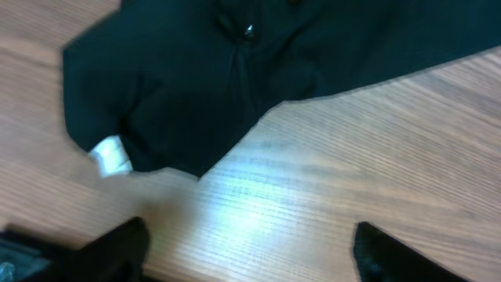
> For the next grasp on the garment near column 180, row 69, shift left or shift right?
Left
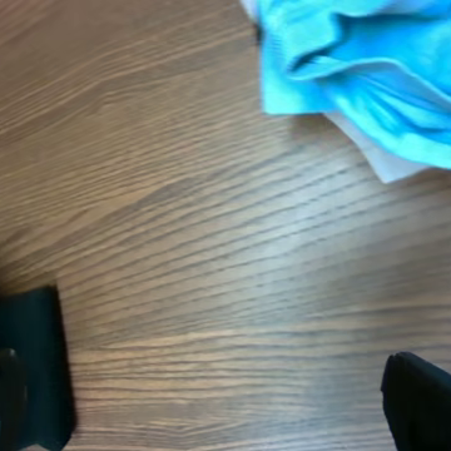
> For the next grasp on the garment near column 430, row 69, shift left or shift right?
Right
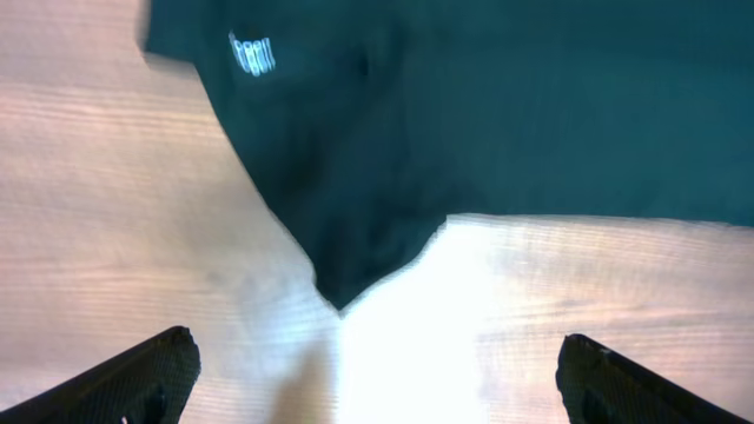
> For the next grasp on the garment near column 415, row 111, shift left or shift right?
Right
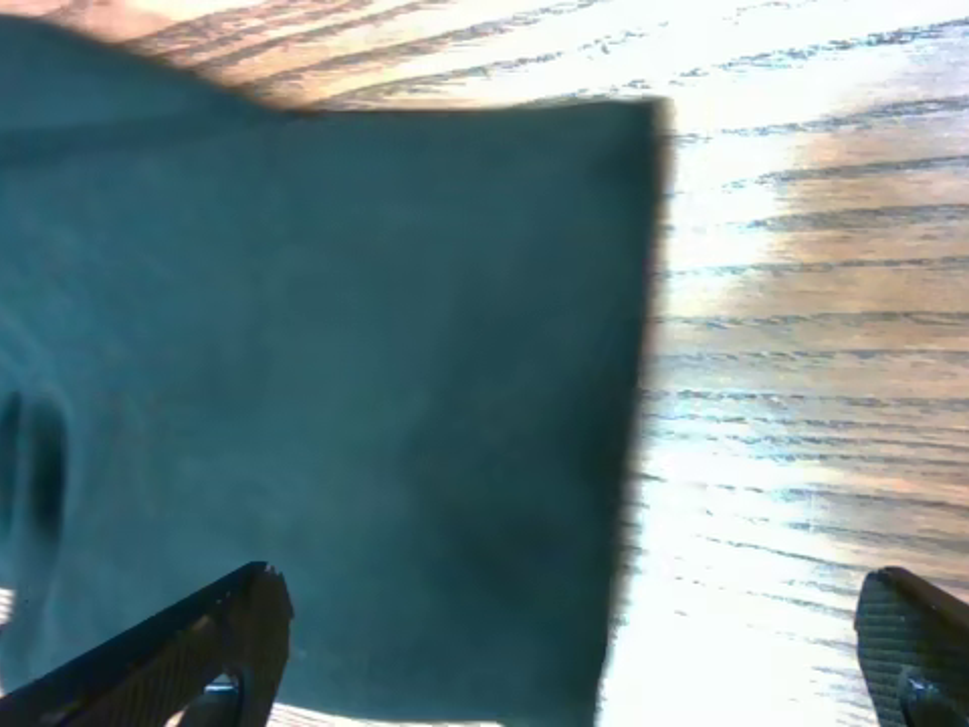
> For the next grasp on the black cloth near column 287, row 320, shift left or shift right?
Left
